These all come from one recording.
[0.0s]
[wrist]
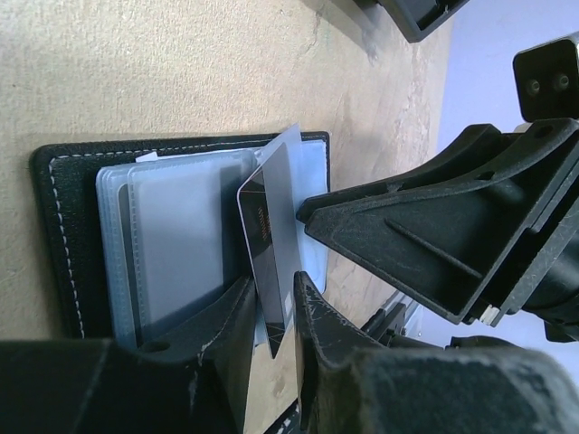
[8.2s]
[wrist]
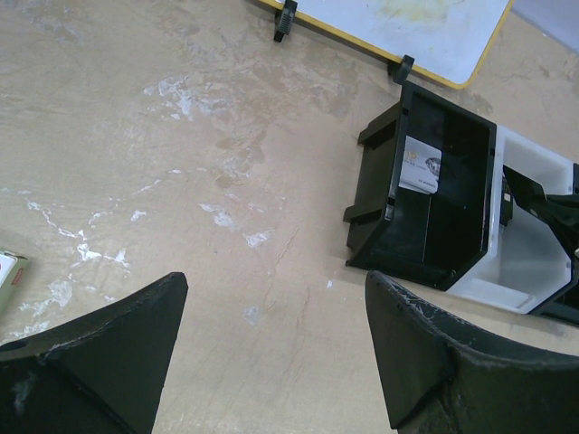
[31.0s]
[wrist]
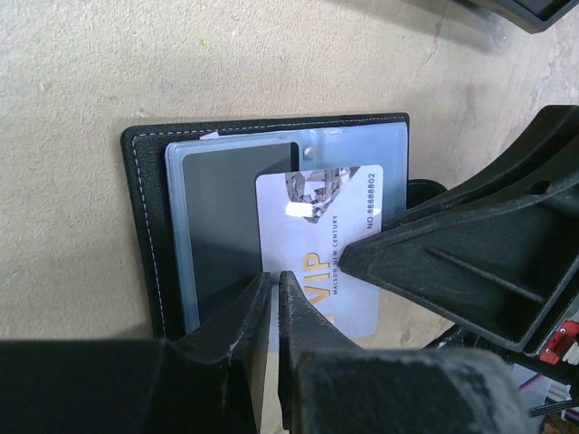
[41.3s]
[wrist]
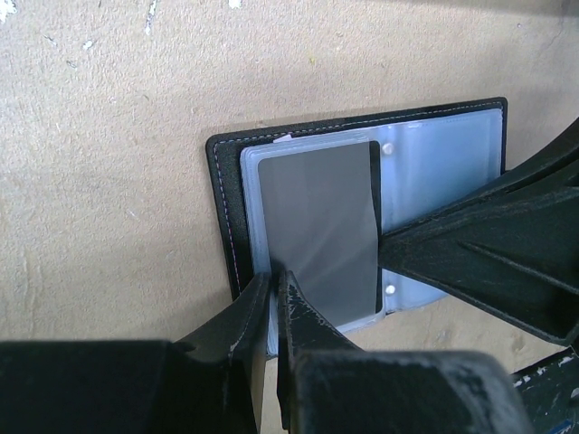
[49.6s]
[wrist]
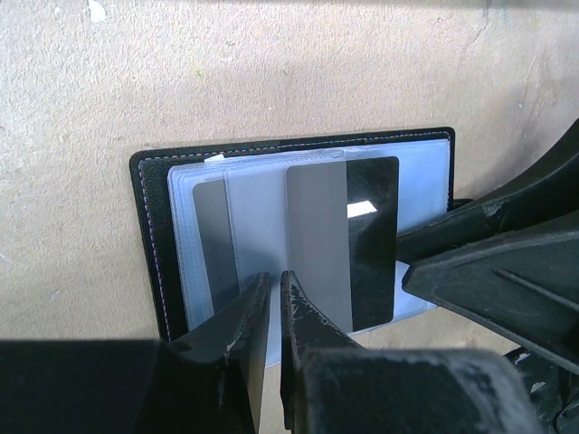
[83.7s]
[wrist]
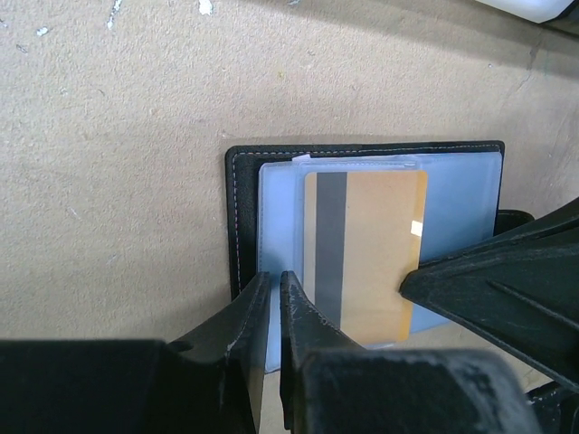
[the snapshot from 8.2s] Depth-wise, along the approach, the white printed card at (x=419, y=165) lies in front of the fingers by 239 millimeters.
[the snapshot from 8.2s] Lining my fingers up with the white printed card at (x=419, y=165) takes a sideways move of 155 millimeters right.
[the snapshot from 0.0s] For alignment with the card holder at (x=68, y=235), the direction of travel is left.
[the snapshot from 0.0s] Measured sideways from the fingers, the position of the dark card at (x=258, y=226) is 6 millimeters left.
